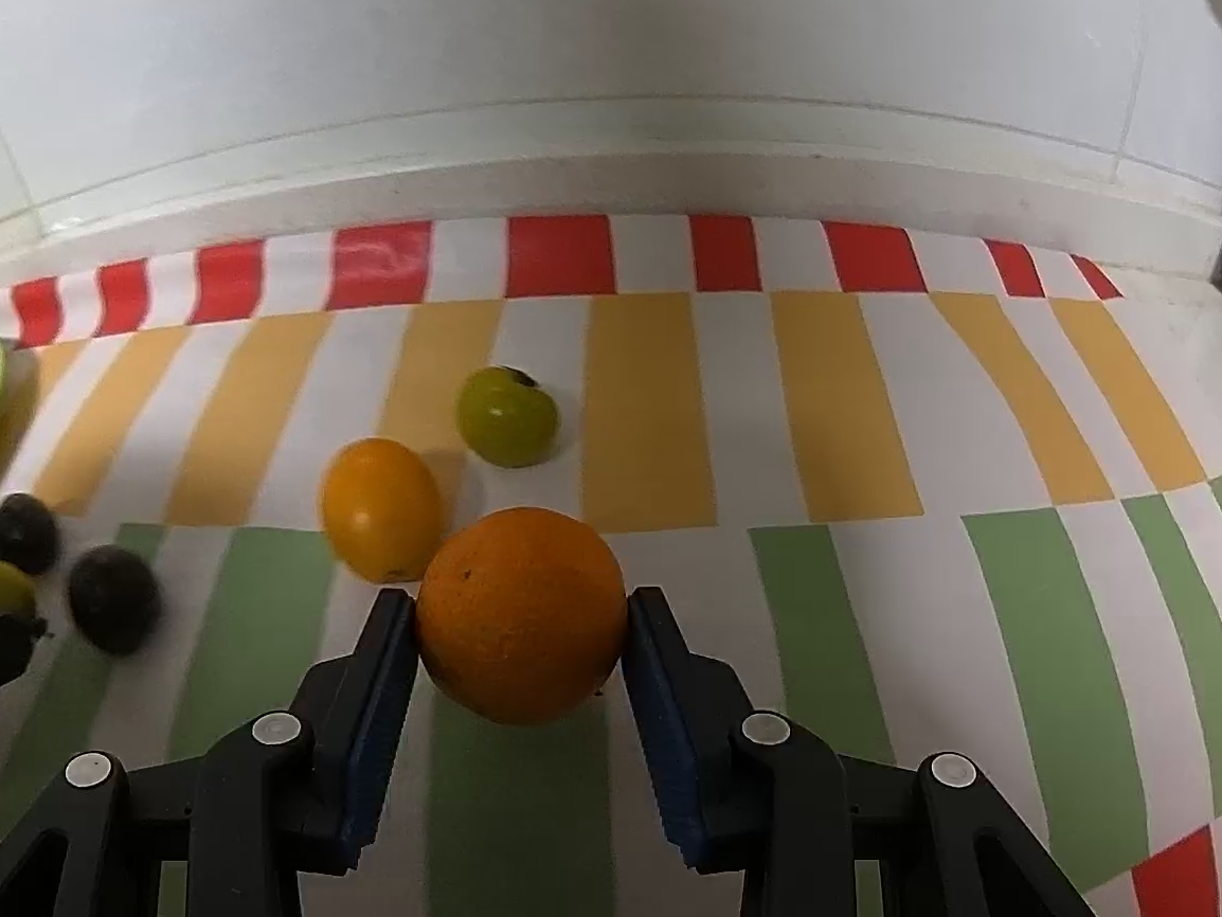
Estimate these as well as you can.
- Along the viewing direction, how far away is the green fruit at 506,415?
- About 17.6 cm
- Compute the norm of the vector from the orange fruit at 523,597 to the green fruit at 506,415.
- About 8.0 cm
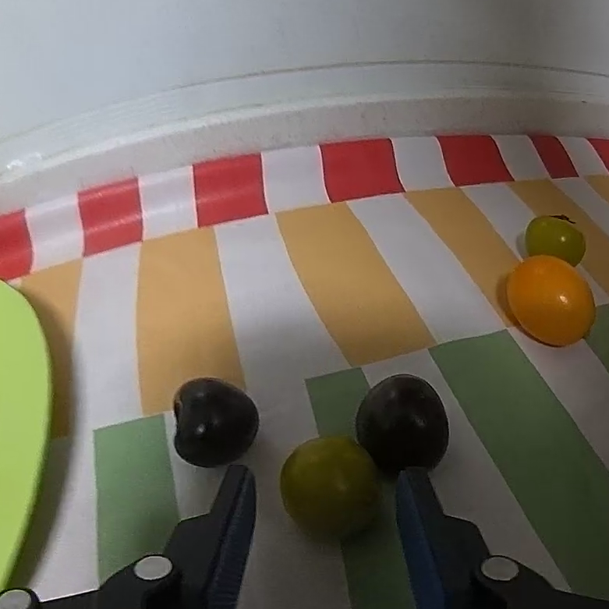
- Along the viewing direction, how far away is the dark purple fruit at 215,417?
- About 13.5 cm
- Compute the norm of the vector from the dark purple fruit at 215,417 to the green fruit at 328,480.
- About 3.9 cm
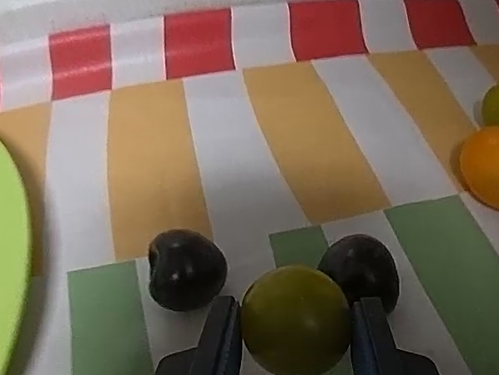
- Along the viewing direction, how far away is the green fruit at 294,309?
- About 11.3 cm
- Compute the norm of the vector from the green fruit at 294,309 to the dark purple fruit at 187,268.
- About 5.8 cm
